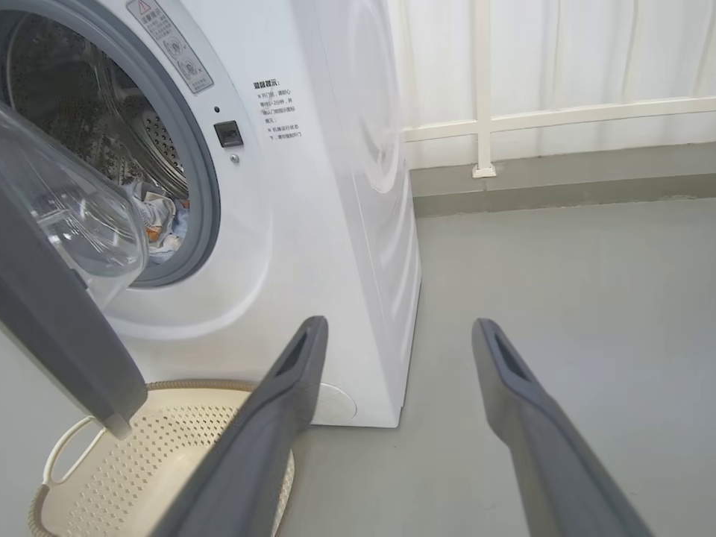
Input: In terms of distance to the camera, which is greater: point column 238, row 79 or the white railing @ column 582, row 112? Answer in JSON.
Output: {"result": "white railing @ column 582, row 112"}
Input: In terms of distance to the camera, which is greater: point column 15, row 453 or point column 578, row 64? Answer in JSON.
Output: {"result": "point column 578, row 64"}
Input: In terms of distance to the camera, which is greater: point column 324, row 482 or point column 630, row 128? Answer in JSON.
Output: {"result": "point column 630, row 128"}
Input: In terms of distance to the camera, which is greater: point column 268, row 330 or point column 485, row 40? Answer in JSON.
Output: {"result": "point column 485, row 40"}
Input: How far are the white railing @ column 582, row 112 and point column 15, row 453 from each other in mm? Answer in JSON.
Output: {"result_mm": 1451}
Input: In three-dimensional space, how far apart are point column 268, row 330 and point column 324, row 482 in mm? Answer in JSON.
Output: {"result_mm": 217}
